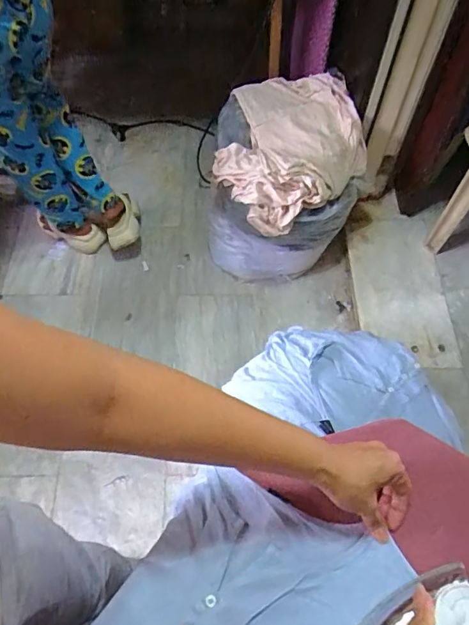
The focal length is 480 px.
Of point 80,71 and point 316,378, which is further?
point 80,71

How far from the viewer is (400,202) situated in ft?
6.120

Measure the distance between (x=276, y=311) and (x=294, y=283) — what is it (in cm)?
13.7

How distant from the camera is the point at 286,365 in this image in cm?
89.8

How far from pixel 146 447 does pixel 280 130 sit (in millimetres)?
1329

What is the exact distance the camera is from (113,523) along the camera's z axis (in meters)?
1.266

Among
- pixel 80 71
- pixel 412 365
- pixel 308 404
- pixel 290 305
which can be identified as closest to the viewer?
pixel 308 404

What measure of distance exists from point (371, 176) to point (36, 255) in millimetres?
1216

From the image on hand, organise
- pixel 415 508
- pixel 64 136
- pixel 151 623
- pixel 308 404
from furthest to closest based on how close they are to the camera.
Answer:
pixel 64 136
pixel 308 404
pixel 415 508
pixel 151 623

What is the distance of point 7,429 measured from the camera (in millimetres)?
298

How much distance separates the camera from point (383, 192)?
5.996ft

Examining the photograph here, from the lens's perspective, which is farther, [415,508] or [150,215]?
[150,215]

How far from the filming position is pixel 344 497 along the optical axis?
1.487ft

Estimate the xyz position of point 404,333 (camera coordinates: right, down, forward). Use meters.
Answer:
(0.550, 0.069, 1.548)

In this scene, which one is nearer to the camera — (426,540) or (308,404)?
(426,540)

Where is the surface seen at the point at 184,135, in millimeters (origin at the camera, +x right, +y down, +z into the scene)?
(-194, -693, 1868)

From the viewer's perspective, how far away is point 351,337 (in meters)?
0.948

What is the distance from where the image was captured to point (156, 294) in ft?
5.423

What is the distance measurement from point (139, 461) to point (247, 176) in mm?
855

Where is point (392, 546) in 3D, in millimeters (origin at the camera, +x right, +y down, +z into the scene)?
(162, 241, 493)

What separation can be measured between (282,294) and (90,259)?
68.0 cm

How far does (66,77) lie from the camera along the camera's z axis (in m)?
2.417

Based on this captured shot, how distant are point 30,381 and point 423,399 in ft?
2.490
